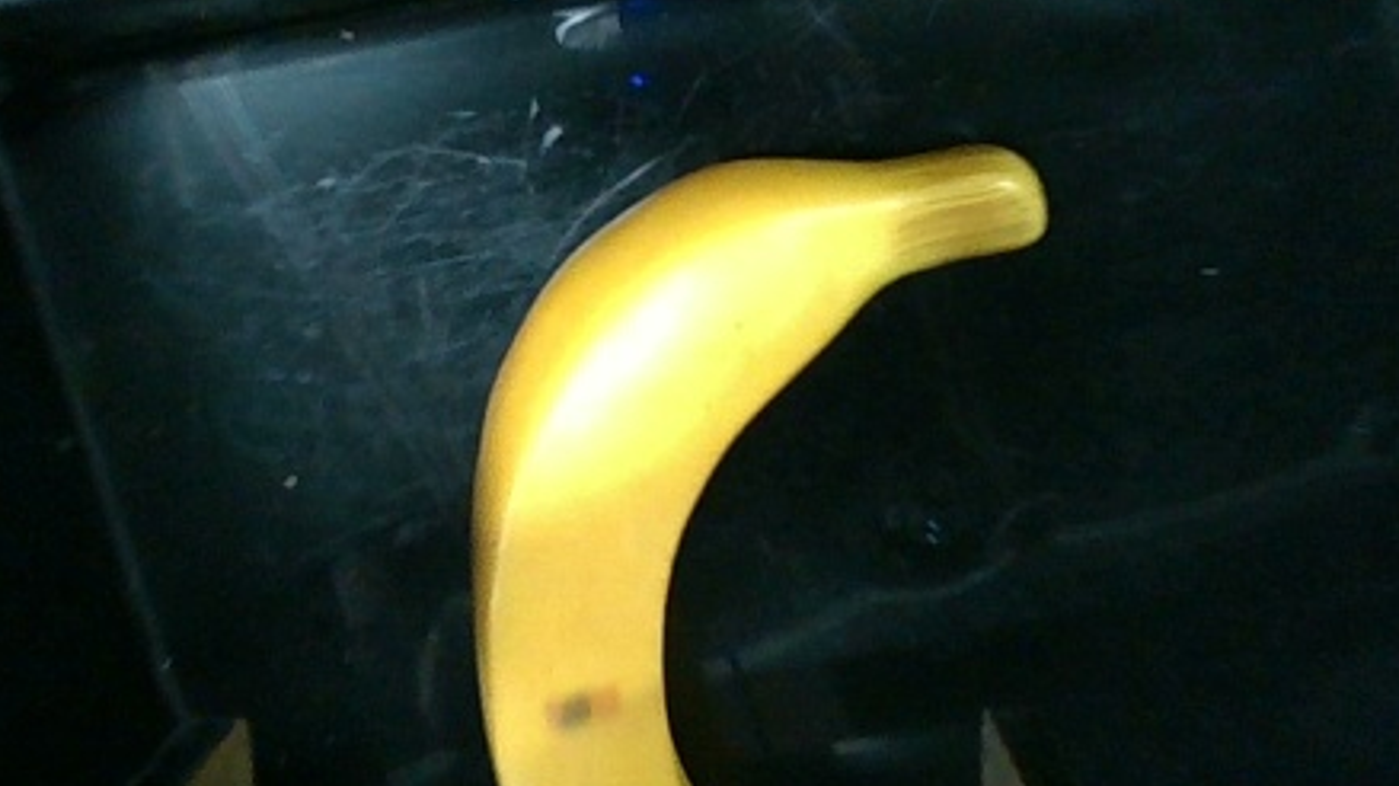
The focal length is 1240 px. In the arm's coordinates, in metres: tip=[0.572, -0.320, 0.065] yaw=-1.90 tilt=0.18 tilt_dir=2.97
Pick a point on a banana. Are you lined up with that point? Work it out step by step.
Banana: at (614, 551)
Going straight down, the gripper lands at: (631, 613)
Gap right in the picture ~ -0.002 m
Gap up in the picture ~ 0.012 m
Picture right, in the arm's axes = (cos(yaw), sin(yaw)) = (cos(-1.90), sin(-1.90)) = (-0.323, -0.946)
Picture up, in the arm's axes = (-sin(yaw), cos(yaw)) = (0.946, -0.323)
Move = gap right * picture right + gap up * picture up = -0.002 * (-0.323, -0.946) + 0.012 * (0.946, -0.323) = (0.012, -0.002) m
Target = tip + move = (0.572, -0.320) + (0.012, -0.002) = (0.584, -0.322) m
Distance to move = sqrt(0.012**2 + (-0.002)**2) = 0.012 m
Lined up (within 0.02 m)? 0.012 < 0.02, so yes
